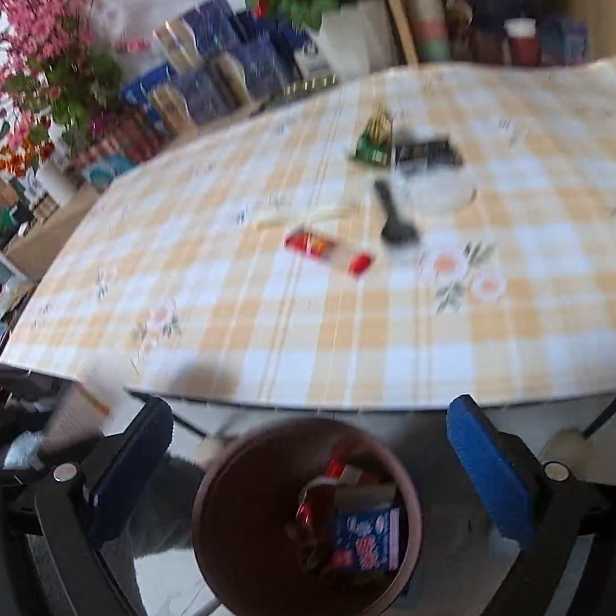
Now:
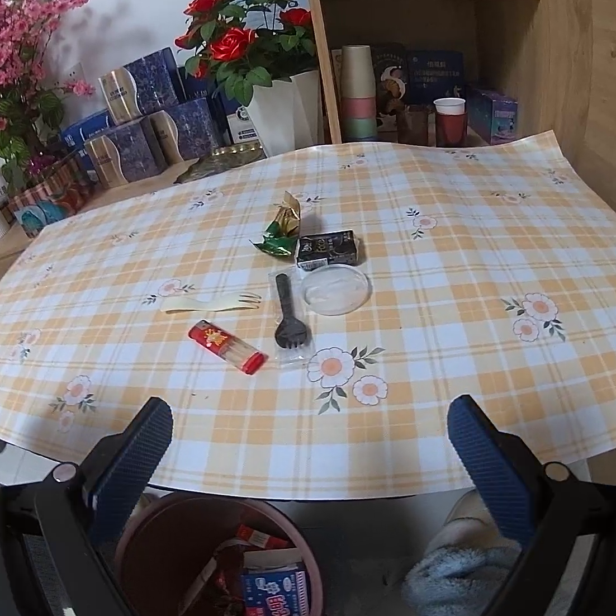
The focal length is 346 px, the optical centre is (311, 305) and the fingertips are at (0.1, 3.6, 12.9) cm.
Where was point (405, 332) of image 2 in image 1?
[516, 230]
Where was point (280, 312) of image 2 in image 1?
[384, 215]
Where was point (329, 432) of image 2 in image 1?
[449, 331]
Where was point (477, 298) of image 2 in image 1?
[581, 200]
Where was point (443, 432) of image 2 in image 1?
[568, 330]
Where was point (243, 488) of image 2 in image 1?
[355, 397]
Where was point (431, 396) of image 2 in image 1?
[551, 294]
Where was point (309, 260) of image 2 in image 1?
[408, 165]
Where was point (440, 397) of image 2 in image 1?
[561, 294]
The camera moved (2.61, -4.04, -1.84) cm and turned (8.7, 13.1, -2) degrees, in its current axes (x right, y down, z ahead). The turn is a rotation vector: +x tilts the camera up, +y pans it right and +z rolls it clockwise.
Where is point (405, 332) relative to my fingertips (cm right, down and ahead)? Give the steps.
In image 1: (516, 230)
Lens distortion: too large to triangulate
Depth by eye ≈ 29.4 cm
Right of the camera ≈ 8.2 cm
Down from the camera ≈ 2.4 cm
From the fingertips = (right, down, depth) − fingertips = (8.2, 2.4, 29.4) − (0.1, 3.6, 12.9) = (8.1, -1.2, 16.5) cm
Between the fingers? no
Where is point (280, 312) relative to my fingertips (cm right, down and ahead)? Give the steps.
In image 1: (384, 215)
Lens distortion: too large to triangulate
Depth by eye ≈ 33.6 cm
Right of the camera = (x − centre x) × depth / focal length = (280 − 311) × 33.6 / 346 = -3.0 cm
Down from the camera = (y − centre y) × depth / focal length = (312 − 305) × 33.6 / 346 = 0.7 cm
From the fingertips = (right, down, depth) − fingertips = (-3.0, 0.7, 33.6) − (0.1, 3.6, 12.9) = (-3.1, -2.9, 20.7) cm
Between the fingers? no
